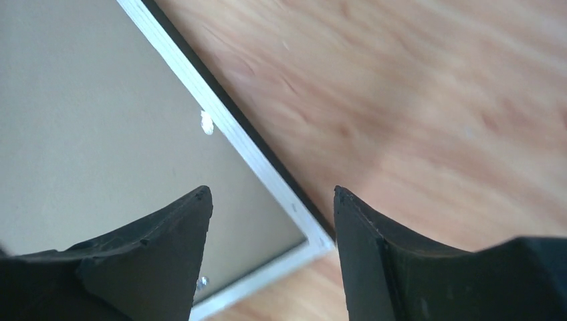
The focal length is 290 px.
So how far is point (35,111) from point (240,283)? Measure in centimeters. 25.2 centimetres
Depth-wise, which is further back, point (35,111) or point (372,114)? Point (35,111)
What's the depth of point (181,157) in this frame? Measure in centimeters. 24.6 centimetres
